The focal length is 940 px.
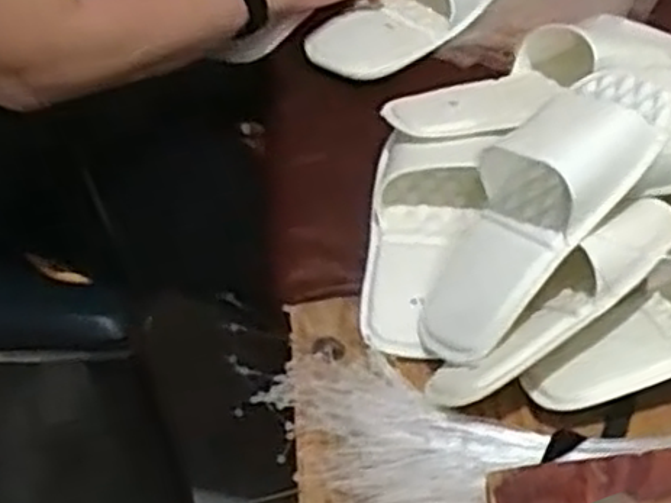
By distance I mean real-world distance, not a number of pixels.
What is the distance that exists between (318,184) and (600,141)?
260mm

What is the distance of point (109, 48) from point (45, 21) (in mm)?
47

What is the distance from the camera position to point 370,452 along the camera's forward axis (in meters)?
0.554

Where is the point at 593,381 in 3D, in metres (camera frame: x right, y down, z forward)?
(0.159, 0.081, 0.565)

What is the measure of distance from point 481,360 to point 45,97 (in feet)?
1.241

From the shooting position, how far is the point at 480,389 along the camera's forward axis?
54.8cm

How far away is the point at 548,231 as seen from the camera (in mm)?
580

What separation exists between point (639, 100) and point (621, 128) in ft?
0.144

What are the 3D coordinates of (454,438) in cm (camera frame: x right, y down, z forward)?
(7.1, 10.9, 55.4)

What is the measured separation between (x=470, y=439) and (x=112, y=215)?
469mm

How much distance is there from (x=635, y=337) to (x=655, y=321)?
0.061ft

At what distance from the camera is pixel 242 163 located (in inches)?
34.67

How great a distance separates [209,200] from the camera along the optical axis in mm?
899

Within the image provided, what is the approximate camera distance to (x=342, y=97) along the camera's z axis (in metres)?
0.831

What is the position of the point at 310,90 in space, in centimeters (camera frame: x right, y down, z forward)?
(-1.8, -14.2, 84.9)

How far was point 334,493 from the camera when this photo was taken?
1.807 feet

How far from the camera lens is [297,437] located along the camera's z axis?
579mm

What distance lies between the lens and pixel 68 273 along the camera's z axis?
92.8 centimetres
